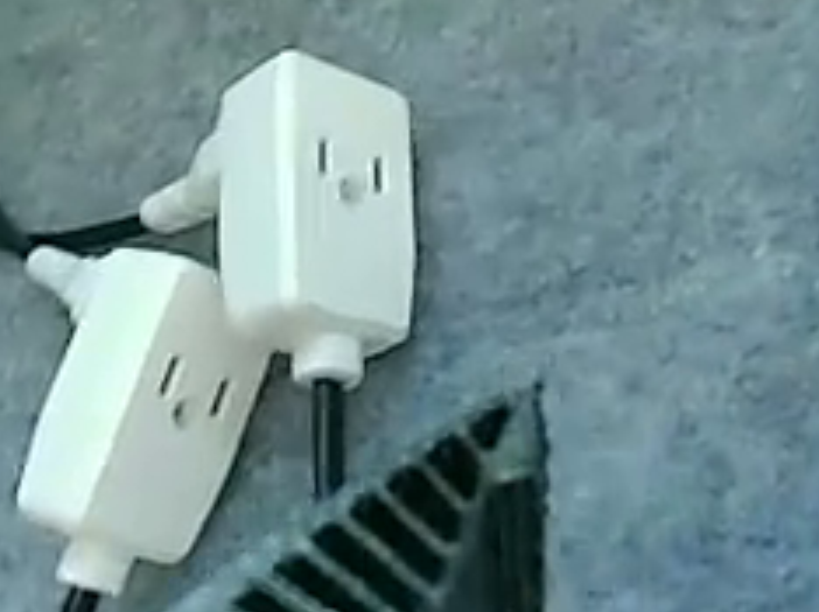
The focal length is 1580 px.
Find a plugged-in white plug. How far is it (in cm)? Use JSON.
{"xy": [162, 445], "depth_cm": 29.7}
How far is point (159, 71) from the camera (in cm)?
39.2
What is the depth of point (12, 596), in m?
0.331
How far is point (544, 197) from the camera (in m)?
0.312
